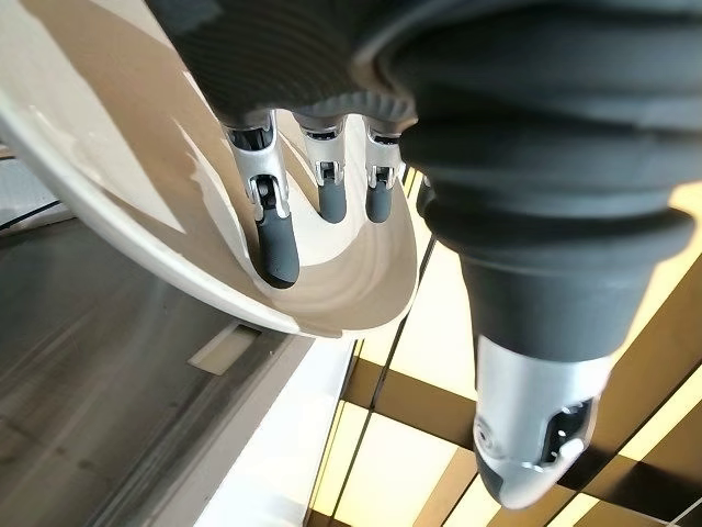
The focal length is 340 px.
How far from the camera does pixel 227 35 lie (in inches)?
2.78

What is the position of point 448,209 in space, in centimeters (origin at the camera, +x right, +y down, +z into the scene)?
(1.6, -1.3, 6.2)

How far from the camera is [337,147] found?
16.0cm

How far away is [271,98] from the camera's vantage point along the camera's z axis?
3.31 inches

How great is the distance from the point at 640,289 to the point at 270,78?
84 millimetres

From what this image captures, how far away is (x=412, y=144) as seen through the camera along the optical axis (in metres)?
0.060

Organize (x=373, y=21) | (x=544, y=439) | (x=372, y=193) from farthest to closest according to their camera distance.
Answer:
(x=372, y=193) → (x=544, y=439) → (x=373, y=21)

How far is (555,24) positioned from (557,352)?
50 millimetres

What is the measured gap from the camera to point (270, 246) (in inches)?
5.62

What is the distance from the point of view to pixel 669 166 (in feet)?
0.154

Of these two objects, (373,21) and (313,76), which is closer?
(373,21)

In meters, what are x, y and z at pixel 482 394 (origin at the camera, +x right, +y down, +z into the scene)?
(0.028, 0.026, 0.079)

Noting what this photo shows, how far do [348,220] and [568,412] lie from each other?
0.613 ft

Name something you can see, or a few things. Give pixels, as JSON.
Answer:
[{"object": "plate", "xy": [110, 197]}]

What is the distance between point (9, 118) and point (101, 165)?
0.028 m

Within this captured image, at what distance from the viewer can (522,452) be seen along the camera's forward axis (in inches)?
2.97

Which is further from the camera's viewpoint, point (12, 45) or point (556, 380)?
point (12, 45)

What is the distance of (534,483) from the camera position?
0.079 m
